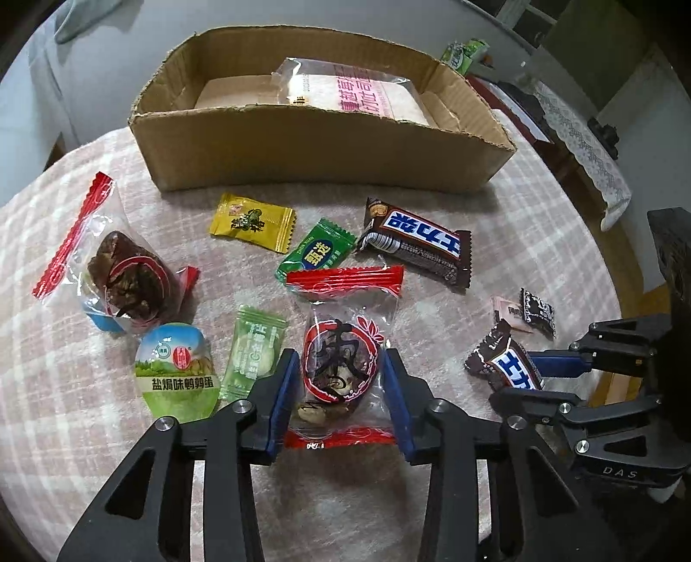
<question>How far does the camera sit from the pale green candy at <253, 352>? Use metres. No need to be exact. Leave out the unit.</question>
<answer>0.12</answer>
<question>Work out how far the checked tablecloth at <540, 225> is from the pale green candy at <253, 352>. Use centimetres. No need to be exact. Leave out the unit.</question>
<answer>30</answer>
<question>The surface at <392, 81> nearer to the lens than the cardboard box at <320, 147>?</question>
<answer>No</answer>
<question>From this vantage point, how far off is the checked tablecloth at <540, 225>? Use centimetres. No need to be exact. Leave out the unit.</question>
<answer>22</answer>
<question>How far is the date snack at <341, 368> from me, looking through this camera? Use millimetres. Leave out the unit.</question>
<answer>101</answer>
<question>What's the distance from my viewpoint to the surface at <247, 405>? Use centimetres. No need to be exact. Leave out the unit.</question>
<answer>8</answer>
